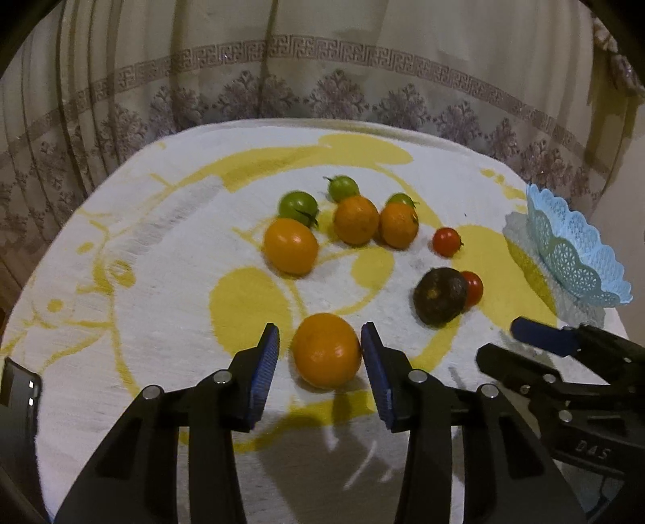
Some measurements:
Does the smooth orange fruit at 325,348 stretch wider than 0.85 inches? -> yes
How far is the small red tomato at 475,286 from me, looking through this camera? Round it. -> ~6 inches
